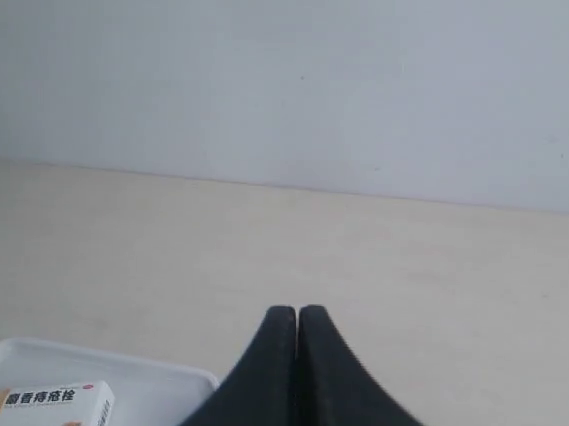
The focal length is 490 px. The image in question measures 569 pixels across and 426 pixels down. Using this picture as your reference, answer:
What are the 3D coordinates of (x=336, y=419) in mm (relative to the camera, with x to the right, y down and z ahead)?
(7, 29, 71)

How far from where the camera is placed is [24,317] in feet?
1.83

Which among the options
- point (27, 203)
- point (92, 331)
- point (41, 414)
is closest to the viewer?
point (41, 414)

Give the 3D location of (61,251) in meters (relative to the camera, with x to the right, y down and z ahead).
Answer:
(-0.284, 0.049, 0.640)

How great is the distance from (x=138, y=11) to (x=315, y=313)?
1.870 ft

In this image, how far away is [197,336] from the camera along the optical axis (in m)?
0.51

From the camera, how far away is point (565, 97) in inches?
20.08

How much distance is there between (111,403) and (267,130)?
36.5 centimetres

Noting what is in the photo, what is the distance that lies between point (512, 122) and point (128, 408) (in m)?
0.49

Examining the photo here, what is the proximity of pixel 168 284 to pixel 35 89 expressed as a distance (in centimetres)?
36.9

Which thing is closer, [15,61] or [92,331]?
[92,331]

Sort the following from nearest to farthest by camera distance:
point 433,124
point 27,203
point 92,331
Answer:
point 92,331 < point 433,124 < point 27,203

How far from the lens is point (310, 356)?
9.2cm

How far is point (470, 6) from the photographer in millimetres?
477

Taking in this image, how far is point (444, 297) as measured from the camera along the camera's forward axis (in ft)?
1.70

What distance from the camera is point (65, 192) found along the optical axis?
29.42 inches

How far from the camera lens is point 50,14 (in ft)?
2.05

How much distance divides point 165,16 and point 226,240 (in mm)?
277

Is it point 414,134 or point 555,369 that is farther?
point 414,134

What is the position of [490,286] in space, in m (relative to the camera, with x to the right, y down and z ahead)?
(0.219, 0.078, 0.525)

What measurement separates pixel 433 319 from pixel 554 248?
180mm

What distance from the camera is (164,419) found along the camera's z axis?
442mm

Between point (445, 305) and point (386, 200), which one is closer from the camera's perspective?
point (445, 305)
